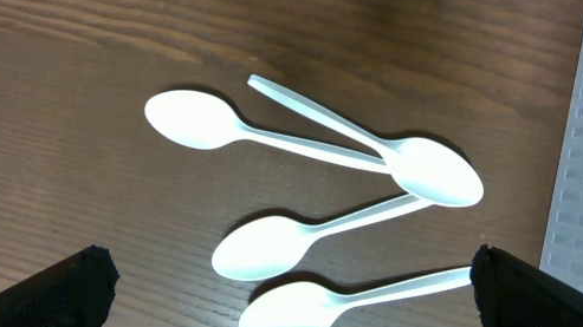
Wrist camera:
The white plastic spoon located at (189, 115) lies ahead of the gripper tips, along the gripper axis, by 16.7 cm.
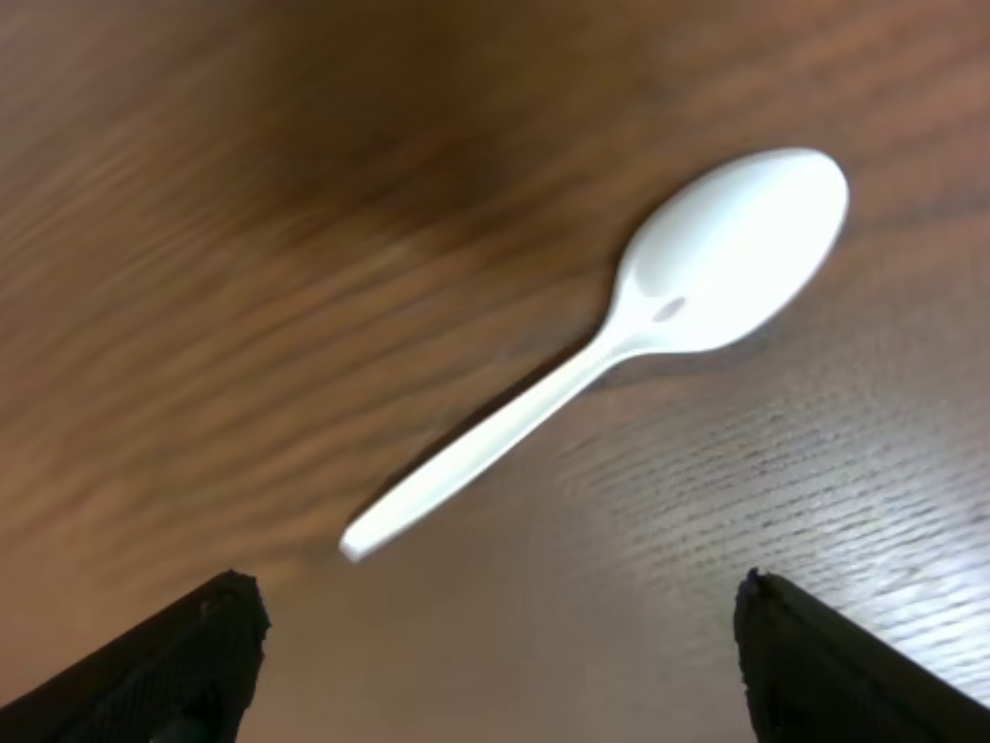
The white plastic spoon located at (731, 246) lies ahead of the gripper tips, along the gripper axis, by 8.7 cm.
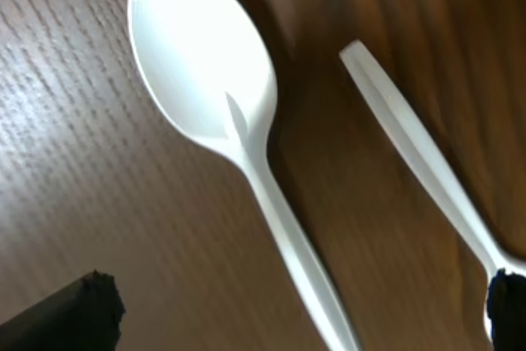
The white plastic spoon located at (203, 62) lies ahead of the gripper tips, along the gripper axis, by 7.0 cm.
